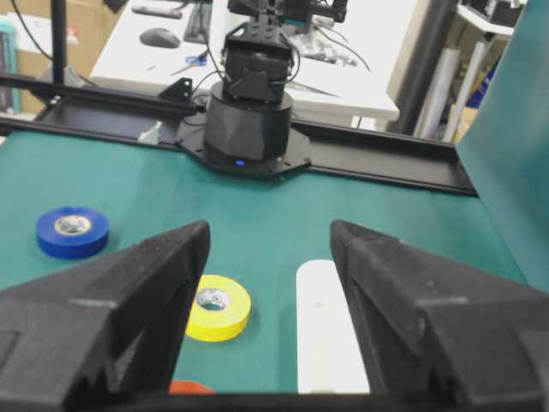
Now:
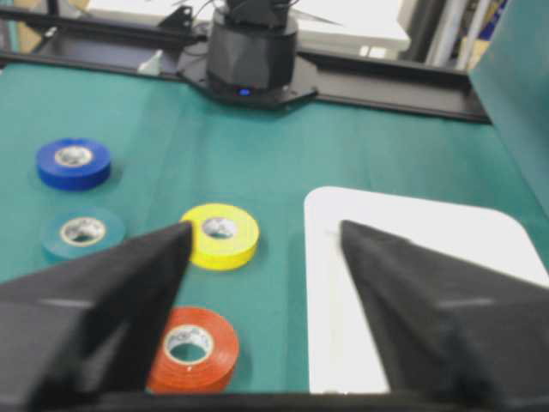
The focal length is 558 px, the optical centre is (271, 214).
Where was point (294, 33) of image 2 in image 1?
[289, 108]
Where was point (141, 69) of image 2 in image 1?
[141, 139]
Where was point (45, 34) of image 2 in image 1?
[49, 102]
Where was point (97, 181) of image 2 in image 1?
[95, 250]
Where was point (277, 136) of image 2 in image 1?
[270, 206]
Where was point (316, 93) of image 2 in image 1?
[308, 164]
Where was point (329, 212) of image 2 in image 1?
[321, 283]
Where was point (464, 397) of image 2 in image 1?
on the gripper
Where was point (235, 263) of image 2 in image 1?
[227, 335]
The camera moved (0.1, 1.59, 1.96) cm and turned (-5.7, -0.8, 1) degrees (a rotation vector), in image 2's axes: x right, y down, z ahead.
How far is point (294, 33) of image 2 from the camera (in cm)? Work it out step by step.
In image 1: (289, 108)
Lens distortion: small
Without the rotation = (289, 108) rotated by (5.7, 0.8, -1) degrees = (295, 49)
Parallax in y = 49 - 33 = 16 px
Pixels from centre = 49 - 214 = -165 px
Depth = (focal length × move down - pixels from centre × move ahead) / parallax = (558 × 1.59 - (-165) × 1.96) / 16 = (887.22 - (-323.4)) / 16 = 1210.62 / 16 = 75.7 cm
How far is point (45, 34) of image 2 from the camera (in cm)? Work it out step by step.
In image 1: (49, 102)
Lens distortion: small
Without the rotation = (49, 102) rotated by (5.7, 0.8, -1) degrees = (50, 48)
Parallax in y = 48 - 34 = 14 px
Pixels from centre = 48 - 214 = -166 px
Depth = (focal length × move down - pixels from centre × move ahead) / parallax = (558 × 1.59 - (-166) × 1.96) / 14 = (887.22 - (-325.36)) / 14 = 1212.58 / 14 = 86.6 cm
